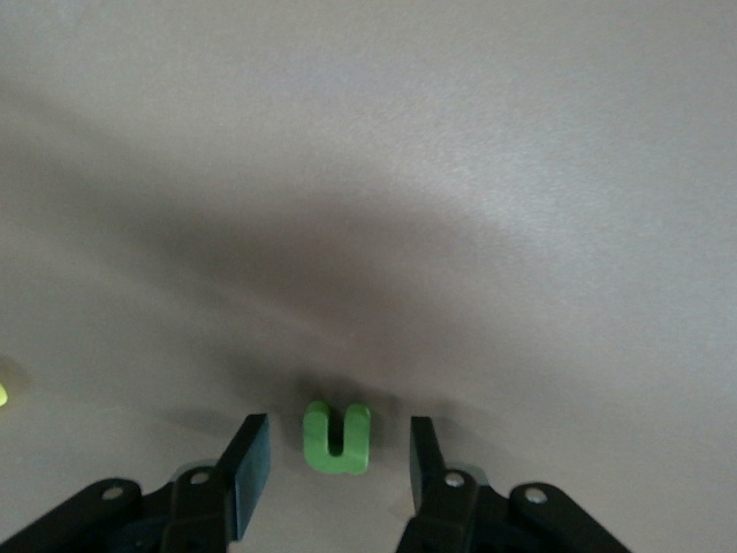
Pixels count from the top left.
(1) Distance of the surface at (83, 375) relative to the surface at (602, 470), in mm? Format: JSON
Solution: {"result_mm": 196}
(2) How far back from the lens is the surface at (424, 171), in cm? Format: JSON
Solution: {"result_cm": 14.8}
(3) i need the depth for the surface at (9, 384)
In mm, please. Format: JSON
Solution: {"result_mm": 170}
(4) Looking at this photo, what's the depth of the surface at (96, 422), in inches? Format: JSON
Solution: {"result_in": 6.7}
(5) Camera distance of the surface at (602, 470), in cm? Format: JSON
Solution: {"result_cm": 16.0}
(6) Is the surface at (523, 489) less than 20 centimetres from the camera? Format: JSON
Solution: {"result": true}
